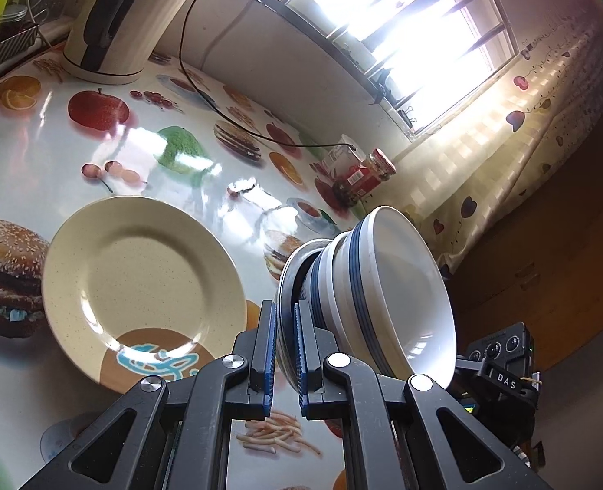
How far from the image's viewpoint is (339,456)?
213mm

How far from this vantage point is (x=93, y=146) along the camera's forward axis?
0.191 metres

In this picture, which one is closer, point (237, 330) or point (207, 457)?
point (207, 457)

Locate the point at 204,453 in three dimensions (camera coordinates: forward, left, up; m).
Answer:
(0.042, 0.020, -0.046)

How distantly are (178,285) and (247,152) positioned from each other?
0.927ft

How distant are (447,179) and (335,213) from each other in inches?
13.95

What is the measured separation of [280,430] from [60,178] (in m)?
0.293

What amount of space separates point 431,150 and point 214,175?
0.589 metres

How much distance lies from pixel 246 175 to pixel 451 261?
0.650 metres

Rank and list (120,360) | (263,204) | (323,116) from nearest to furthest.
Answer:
1. (120,360)
2. (263,204)
3. (323,116)

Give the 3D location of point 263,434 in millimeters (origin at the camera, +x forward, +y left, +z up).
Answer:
(180, 29, -158)

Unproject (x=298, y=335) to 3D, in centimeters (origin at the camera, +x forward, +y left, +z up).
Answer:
(9.6, 0.1, -3.4)

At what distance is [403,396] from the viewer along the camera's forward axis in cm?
6.8

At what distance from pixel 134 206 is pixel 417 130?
801 millimetres

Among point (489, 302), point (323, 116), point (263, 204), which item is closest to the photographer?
point (263, 204)

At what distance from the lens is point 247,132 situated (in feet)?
1.435

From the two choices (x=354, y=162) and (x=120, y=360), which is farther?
(x=354, y=162)

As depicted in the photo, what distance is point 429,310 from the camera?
0.566 ft

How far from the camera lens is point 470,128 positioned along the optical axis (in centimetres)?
56.2

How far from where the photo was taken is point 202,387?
6.4 centimetres

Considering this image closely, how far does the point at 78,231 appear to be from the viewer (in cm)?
12.9

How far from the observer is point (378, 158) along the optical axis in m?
0.496

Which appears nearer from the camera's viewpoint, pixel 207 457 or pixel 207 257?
pixel 207 457
